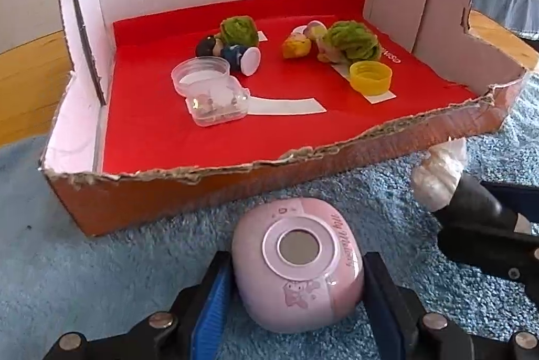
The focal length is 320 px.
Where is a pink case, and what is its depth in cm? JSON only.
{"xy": [299, 271], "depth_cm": 10.1}
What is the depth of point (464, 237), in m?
0.12
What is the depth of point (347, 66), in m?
0.24
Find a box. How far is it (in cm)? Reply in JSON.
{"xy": [244, 176], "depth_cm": 11.4}
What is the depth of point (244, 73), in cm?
21.4
